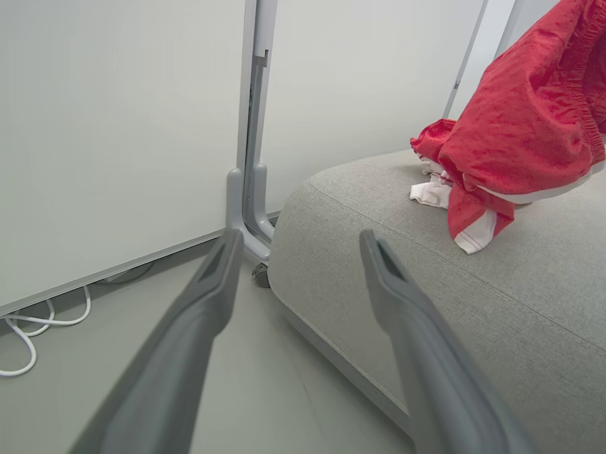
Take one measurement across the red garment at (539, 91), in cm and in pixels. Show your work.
Real span ≈ 14.3 cm
Endpoints: (502, 53), (605, 159)
Apparent span = √((605 − 502)² + (159 − 53)²) = 148 px
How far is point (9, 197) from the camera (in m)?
0.444
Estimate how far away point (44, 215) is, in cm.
48.9
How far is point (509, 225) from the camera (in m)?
0.395
